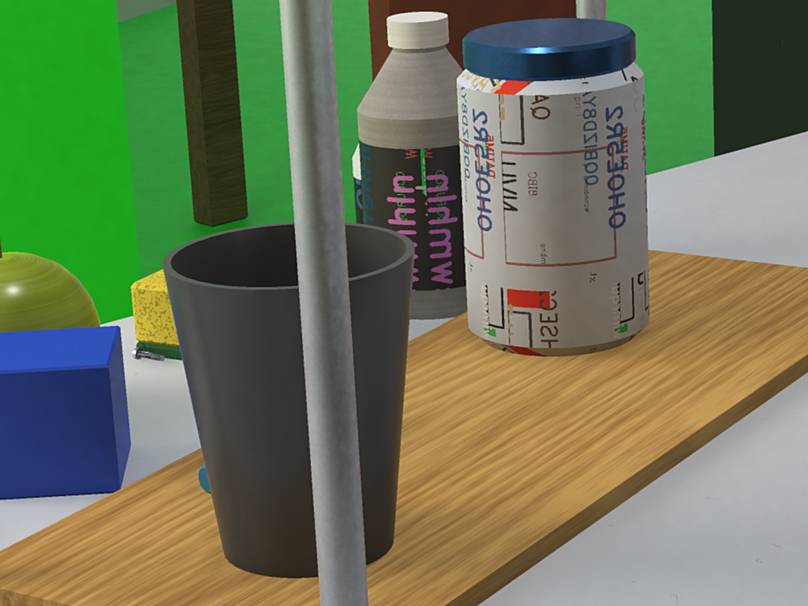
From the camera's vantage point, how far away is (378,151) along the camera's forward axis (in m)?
1.156

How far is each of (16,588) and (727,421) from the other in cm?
31.7

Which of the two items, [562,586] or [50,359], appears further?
[50,359]

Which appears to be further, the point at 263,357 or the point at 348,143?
the point at 348,143

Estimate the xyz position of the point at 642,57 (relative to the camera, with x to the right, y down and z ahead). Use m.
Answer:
(0.516, -0.532, 5.105)

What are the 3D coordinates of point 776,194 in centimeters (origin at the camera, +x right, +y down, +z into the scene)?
(21.7, -6.3, 137.5)

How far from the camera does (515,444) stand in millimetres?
968

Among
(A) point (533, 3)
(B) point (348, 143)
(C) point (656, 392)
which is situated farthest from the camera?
(B) point (348, 143)

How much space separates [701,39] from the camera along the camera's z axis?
5.273 metres

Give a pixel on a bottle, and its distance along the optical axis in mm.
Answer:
[417,159], 1148 mm

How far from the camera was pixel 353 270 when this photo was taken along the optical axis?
881mm

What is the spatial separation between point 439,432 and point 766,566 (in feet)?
0.591

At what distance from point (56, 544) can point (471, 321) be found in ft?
0.909

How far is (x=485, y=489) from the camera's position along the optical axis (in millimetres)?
920

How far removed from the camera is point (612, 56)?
1.045 metres

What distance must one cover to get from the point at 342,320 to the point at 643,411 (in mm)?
297

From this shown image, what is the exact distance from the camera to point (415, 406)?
102.0 centimetres

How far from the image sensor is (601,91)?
1.041m

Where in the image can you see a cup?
[268,388]
